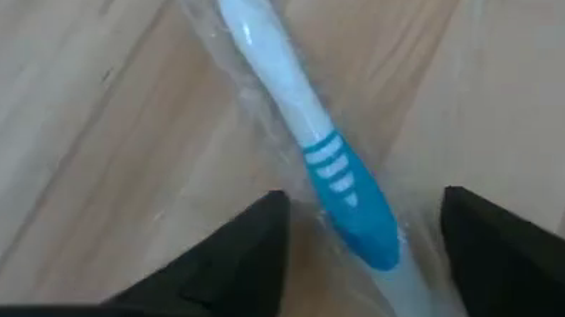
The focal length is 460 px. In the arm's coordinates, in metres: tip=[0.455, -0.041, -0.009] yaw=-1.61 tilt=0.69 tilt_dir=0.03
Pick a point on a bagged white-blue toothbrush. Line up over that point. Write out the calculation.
Bagged white-blue toothbrush: at (303, 148)
Going straight down, the gripper lands at: (371, 198)
Error right in the picture ≈ -0.015 m
Error up in the picture ≈ 0.010 m
Picture right, in the arm's axes = (cos(yaw), sin(yaw)) = (cos(-1.61), sin(-1.61)) = (-0.039, -0.999)
Picture up, in the arm's axes = (-sin(yaw), cos(yaw)) = (0.999, -0.039)
Move = error right × picture right + error up × picture up = -0.015 × (-0.039, -0.999) + 0.010 × (0.999, -0.039) = (0.011, 0.015) m
New position = tip + move = (0.455, -0.041) + (0.011, 0.015) = (0.466, -0.026) m
Distance to move = √(0.011² + 0.015²) = 0.019 m
Lined up to begin with (within 0.02 m)? 0.019 < 0.02, so yes
